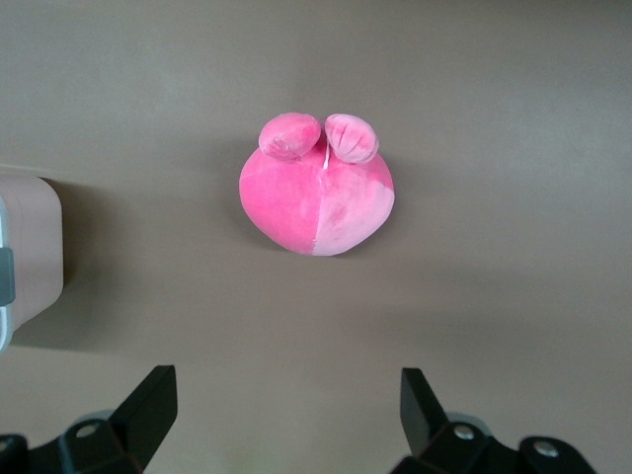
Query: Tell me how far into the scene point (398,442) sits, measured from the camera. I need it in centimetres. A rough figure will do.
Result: That's 61 cm.
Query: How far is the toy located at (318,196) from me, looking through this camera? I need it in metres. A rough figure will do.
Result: Close to 0.39 m.
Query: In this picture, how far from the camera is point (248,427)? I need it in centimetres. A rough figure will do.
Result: It's roughly 61 cm from the lens.
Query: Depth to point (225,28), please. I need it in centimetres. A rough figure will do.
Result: Looks like 49 cm.
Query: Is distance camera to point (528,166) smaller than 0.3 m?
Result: No.
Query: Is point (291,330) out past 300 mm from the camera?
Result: Yes.
